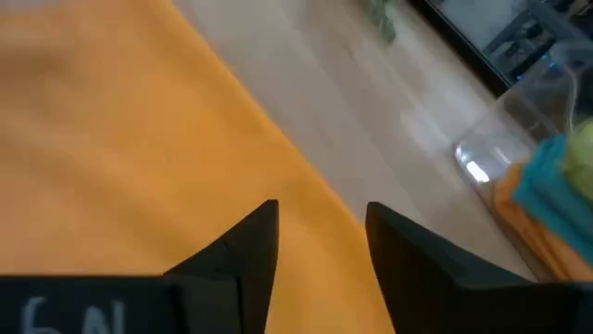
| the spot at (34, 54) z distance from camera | 7.0in. |
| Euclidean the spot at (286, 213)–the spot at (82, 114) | 5.1in. |
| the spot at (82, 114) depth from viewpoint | 6.7in. |
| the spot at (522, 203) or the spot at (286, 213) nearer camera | The spot at (286, 213). |
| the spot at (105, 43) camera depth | 8.0in. |
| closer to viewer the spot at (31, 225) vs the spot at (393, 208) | The spot at (31, 225). |
